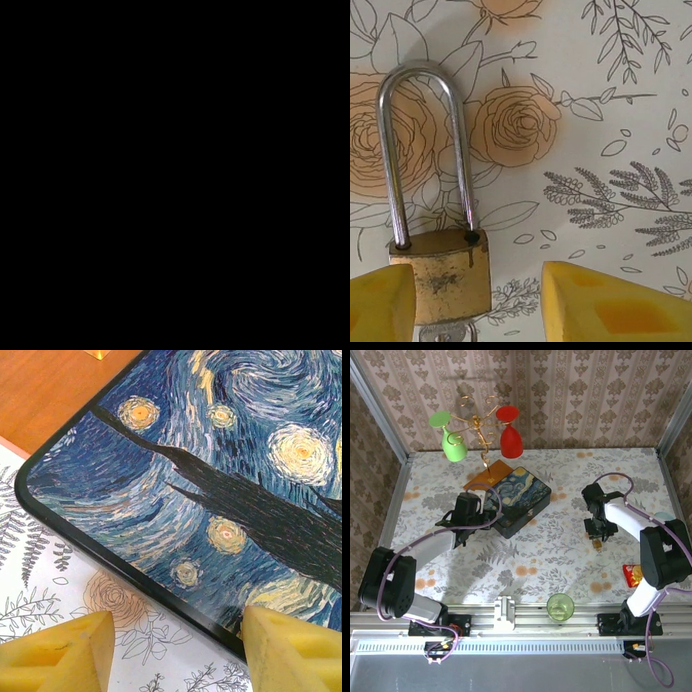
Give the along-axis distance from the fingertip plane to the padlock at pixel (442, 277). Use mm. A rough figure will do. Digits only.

20

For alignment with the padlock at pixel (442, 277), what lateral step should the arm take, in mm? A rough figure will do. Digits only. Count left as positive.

+10

